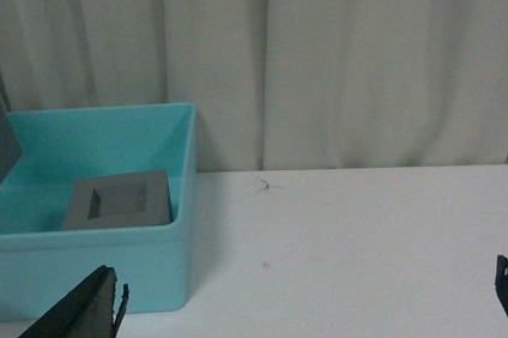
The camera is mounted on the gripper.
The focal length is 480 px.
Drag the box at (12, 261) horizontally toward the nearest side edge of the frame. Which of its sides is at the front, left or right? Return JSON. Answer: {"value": "left"}
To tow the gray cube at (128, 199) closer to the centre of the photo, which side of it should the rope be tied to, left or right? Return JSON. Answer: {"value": "right"}
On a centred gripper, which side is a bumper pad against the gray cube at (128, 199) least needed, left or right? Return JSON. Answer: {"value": "right"}
